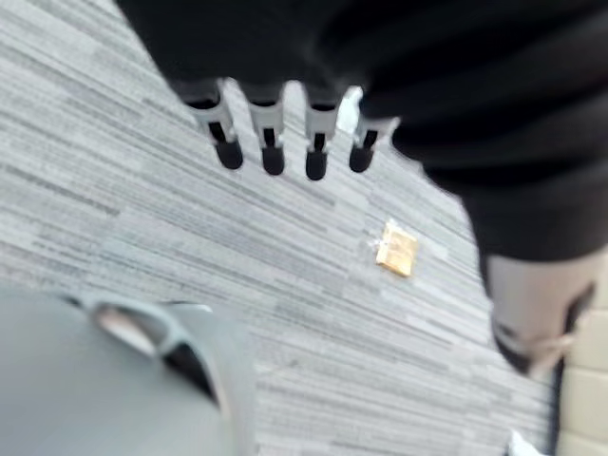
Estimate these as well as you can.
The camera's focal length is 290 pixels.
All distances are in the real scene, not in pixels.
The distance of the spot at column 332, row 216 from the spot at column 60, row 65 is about 0.49 m.
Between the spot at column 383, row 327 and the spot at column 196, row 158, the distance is 0.48 m.
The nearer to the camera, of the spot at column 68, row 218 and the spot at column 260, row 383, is the spot at column 68, row 218.
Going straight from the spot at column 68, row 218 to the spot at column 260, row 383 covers 0.38 m.
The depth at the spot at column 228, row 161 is 0.16 m.
